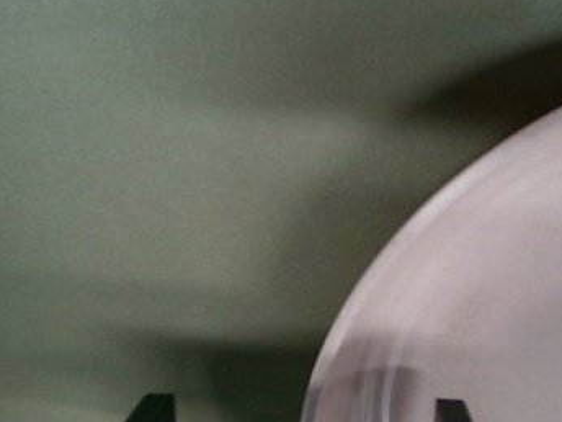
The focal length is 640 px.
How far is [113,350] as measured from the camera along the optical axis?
0.169m

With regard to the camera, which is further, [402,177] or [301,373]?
[301,373]

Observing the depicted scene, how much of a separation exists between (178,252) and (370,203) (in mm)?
48

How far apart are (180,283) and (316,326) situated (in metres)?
0.035

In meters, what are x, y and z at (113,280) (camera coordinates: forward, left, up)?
(0.161, 0.041, -0.017)

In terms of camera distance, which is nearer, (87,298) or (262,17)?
(262,17)

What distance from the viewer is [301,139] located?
142 millimetres

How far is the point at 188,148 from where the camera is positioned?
0.478ft

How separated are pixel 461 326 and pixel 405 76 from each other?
63 mm

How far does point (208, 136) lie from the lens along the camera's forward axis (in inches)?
5.67

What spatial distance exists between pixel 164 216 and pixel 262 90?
39mm

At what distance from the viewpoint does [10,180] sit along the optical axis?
15.4 centimetres

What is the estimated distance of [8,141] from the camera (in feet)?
0.494

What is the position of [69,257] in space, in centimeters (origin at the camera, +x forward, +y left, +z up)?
(16.0, 5.1, -1.1)

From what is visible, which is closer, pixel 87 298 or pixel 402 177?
pixel 402 177

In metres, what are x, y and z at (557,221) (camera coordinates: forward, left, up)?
(0.139, -0.063, -0.002)

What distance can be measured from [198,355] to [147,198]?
0.044m

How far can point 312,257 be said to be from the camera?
0.152 meters

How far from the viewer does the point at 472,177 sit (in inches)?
4.72

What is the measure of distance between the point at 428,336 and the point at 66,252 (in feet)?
0.298

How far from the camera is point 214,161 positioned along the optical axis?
14.6cm
